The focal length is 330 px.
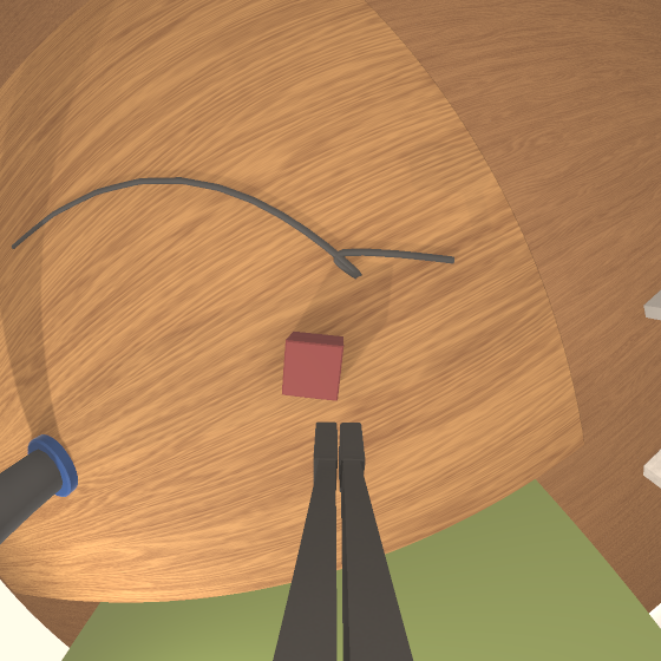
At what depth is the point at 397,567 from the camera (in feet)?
1.815

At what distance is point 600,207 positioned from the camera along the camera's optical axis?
0.876 metres

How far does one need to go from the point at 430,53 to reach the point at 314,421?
1208 mm

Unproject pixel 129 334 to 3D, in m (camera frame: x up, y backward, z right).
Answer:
(-0.004, -0.287, -0.200)

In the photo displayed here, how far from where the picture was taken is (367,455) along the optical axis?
11.78 inches

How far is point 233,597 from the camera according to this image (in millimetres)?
632

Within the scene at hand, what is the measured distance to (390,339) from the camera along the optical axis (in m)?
0.281

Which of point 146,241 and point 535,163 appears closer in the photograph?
point 146,241

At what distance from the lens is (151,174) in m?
0.262

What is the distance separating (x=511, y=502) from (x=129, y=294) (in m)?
0.748

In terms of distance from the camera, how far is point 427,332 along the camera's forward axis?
0.280m

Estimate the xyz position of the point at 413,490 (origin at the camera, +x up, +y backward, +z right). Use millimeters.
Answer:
(-164, -305, 85)

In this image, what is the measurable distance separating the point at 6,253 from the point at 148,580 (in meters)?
0.509

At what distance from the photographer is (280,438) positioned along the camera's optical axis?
0.299 meters

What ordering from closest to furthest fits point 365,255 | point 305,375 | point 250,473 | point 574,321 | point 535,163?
point 305,375
point 365,255
point 250,473
point 535,163
point 574,321

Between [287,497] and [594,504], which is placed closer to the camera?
[287,497]

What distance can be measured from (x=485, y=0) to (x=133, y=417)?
1714 mm
